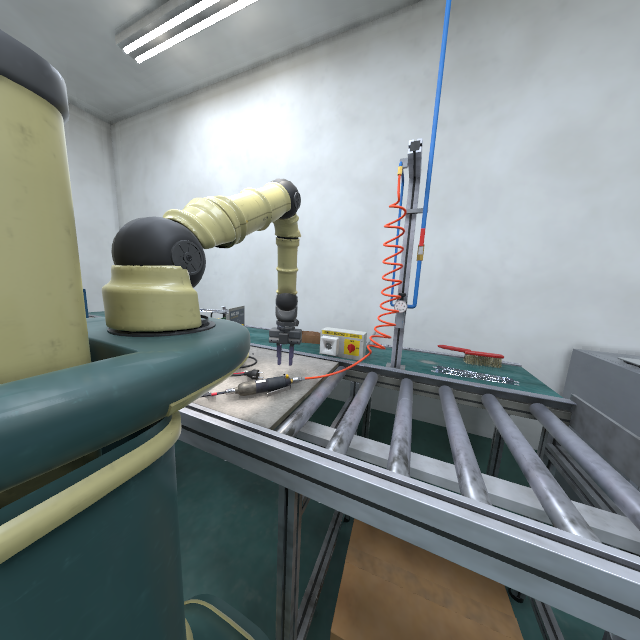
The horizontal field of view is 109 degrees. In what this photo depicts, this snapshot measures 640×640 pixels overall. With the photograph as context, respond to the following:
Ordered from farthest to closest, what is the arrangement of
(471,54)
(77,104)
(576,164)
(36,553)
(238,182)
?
1. (77,104)
2. (238,182)
3. (471,54)
4. (576,164)
5. (36,553)

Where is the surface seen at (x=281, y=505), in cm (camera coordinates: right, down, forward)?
(-8.4, 40.4, 49.0)

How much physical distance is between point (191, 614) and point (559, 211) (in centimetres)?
207.3

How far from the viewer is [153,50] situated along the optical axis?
1.48 m

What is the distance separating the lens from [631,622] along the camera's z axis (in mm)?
281

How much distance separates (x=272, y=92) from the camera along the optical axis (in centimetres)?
161.2

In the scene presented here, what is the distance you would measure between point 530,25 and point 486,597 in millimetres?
2294

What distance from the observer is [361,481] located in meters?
0.40

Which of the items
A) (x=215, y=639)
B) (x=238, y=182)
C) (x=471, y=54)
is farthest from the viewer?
(x=238, y=182)

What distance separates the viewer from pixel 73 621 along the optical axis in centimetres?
18.1

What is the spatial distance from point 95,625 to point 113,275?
349 mm

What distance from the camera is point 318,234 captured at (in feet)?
5.29

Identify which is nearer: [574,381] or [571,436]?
[571,436]

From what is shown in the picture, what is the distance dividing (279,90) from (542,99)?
1.55 m

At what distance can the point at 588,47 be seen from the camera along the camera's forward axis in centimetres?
100.8

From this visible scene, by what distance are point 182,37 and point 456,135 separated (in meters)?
1.76

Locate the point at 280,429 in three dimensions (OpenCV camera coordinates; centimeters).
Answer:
(-9.9, 27.3, 56.2)

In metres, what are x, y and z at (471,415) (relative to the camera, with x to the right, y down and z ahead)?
(0.924, 0.583, 1.375)

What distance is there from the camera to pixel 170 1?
1.27 m

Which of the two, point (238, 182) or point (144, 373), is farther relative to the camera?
point (238, 182)

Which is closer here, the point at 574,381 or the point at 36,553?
the point at 36,553

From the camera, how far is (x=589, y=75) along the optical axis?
3.339 ft

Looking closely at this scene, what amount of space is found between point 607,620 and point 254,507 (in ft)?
4.19
